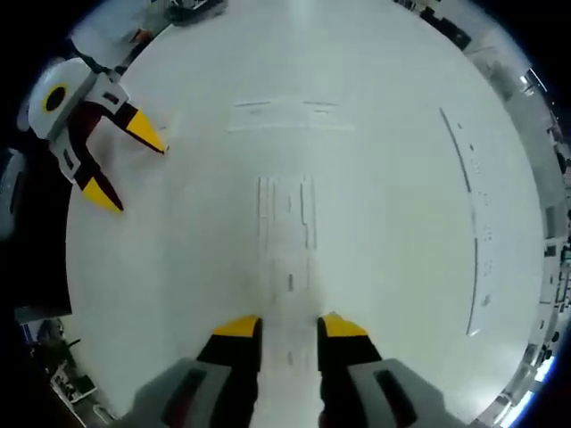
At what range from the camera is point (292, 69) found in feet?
0.51

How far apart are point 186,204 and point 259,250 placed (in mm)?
69

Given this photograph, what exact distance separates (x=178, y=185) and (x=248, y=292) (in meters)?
0.10

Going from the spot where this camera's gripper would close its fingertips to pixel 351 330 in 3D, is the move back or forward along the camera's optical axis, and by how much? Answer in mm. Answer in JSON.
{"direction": "back", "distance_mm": 44}

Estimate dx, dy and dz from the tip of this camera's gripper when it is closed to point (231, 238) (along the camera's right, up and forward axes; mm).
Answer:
(-51, 47, 3)

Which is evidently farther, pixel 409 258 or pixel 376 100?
pixel 376 100

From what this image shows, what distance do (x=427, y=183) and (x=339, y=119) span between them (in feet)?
0.33

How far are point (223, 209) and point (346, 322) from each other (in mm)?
112

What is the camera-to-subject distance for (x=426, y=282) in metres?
0.12

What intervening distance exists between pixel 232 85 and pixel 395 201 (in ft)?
0.64

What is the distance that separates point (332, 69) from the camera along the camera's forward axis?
0.509 feet

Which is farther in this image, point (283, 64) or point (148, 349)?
point (283, 64)

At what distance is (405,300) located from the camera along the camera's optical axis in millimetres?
123

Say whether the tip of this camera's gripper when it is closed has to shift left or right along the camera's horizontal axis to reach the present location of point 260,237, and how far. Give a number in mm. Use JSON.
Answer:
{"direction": "left", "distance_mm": 30}

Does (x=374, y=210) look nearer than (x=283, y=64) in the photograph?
Yes

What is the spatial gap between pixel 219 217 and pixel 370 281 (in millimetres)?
122

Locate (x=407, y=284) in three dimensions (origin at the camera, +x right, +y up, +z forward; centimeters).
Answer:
(9.8, -4.8, 12.5)

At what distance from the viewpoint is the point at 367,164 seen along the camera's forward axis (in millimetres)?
138

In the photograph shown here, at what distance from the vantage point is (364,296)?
0.409ft

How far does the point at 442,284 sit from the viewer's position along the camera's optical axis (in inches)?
4.89

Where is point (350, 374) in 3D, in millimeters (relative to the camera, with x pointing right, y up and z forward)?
(23, -55, 51)

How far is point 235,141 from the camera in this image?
0.14 meters

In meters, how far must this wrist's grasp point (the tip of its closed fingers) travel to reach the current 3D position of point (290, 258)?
0.04

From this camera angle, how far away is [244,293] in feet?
0.41

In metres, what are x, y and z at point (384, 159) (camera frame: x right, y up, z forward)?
(0.084, 0.058, 0.139)
